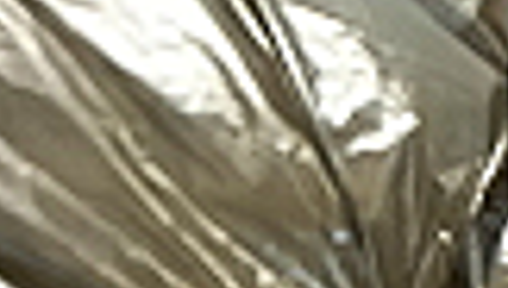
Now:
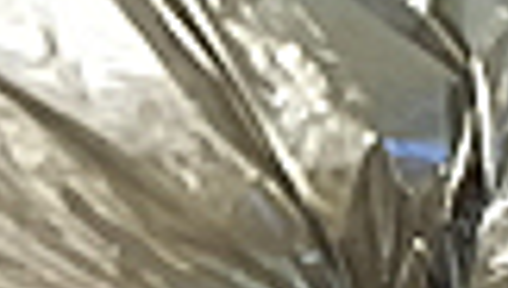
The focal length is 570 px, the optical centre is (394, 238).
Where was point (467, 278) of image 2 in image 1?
moved
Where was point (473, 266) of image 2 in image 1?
moved
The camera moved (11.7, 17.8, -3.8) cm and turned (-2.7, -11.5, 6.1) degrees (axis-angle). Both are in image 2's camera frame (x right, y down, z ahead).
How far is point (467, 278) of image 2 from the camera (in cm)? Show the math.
Same point in image 1: it moved, so can't triangulate
Depth by eye ≈ 12.2 cm
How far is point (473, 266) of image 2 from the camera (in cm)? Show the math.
Same point in image 1: it moved, so can't triangulate
Depth by eye ≈ 12.1 cm
